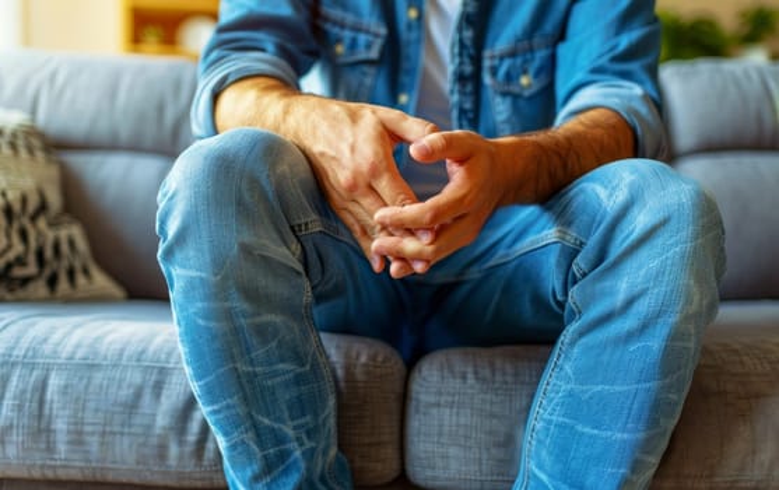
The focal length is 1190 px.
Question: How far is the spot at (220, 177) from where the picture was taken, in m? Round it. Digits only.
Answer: 1.34

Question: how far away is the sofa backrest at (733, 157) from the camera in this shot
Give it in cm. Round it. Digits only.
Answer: 226

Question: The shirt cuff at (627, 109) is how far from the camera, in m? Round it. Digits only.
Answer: 1.64

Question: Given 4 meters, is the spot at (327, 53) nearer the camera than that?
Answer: Yes

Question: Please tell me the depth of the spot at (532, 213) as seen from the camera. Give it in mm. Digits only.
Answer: 1551

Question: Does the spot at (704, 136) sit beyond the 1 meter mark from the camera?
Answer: Yes

